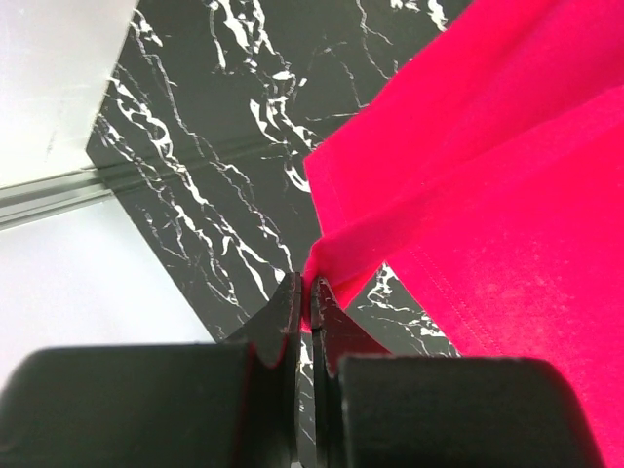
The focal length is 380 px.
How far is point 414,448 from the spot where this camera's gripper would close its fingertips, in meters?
0.11

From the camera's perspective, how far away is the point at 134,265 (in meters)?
0.45

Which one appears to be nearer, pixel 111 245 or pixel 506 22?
pixel 506 22

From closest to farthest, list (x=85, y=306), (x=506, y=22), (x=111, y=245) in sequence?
(x=506, y=22) < (x=85, y=306) < (x=111, y=245)

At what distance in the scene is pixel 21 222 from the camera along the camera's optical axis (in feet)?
1.30

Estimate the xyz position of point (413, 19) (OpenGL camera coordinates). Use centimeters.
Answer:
(5.1, 11.1, -19.3)

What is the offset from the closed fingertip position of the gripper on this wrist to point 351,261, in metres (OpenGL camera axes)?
(0.017, 0.010, 0.000)

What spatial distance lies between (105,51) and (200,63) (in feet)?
0.34

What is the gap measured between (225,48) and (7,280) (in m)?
0.31

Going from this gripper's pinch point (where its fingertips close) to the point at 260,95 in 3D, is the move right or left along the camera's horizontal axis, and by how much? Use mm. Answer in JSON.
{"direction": "left", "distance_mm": 34}

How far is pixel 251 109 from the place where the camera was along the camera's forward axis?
0.887 feet

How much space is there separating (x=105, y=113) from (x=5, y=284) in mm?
192

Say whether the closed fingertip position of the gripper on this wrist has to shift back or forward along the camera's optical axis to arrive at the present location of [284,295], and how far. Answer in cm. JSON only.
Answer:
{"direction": "back", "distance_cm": 3.1}

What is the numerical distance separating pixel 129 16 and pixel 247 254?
21.5 centimetres

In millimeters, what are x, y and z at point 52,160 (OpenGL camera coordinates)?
(-274, 81, -394)

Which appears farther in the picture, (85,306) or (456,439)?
(85,306)

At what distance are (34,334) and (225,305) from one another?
184 mm

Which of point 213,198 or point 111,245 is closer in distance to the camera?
point 213,198

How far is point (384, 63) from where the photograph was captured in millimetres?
209

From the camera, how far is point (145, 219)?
39.6 centimetres

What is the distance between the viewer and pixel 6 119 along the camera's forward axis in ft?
1.03

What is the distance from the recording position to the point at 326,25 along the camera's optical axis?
0.22 metres

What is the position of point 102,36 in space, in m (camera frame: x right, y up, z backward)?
(-0.171, 0.163, -0.304)

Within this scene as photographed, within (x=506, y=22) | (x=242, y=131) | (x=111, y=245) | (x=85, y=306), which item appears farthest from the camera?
(x=111, y=245)

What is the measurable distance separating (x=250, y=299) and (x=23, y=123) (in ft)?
0.82

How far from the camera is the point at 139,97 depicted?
333 mm

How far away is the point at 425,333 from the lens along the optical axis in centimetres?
25.5
